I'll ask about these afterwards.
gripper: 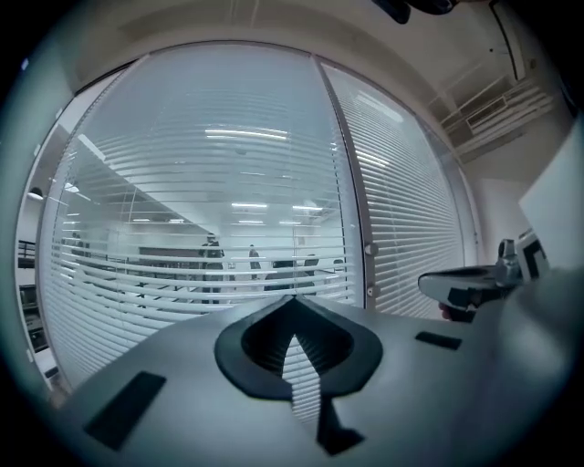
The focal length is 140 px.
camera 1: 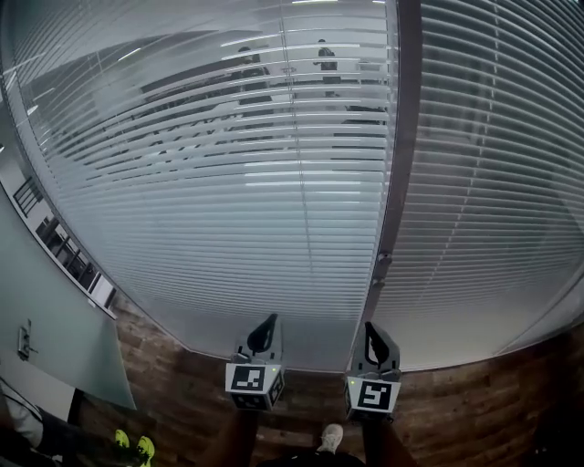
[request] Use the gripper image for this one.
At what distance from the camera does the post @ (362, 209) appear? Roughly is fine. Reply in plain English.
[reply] 311 mm.
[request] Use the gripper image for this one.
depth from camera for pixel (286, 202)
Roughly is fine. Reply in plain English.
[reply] I'd estimate 282 mm.
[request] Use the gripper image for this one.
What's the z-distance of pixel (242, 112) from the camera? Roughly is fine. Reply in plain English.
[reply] Its depth is about 281 mm.
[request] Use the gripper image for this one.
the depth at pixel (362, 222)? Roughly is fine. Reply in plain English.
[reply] It's 305 mm away.
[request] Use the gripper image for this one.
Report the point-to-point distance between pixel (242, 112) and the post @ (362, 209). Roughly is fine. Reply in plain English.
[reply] approx 396 mm
